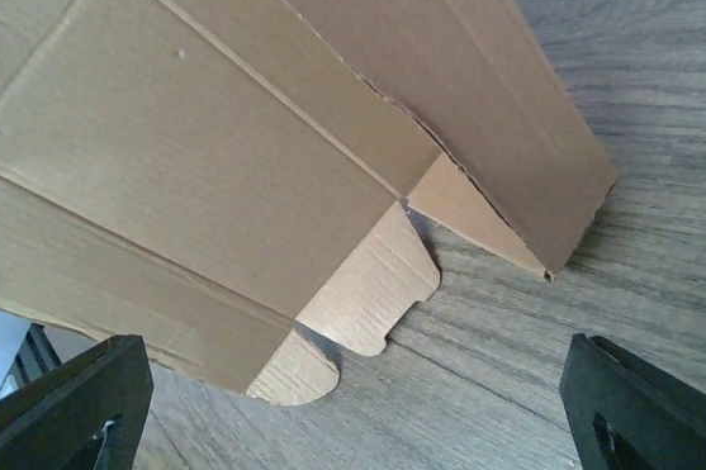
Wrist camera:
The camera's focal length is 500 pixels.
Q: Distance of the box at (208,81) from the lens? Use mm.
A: It's roughly 186 millimetres from the lens.
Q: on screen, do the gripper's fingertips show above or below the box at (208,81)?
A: In the photo, the gripper's fingertips are below the box at (208,81).
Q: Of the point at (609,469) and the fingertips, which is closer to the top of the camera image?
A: The fingertips are nearer the top of the camera image than the point at (609,469).
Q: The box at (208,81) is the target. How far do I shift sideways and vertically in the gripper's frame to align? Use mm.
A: Move the gripper 56 millimetres to the left and 29 millimetres up.
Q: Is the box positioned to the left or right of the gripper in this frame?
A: The answer is left.
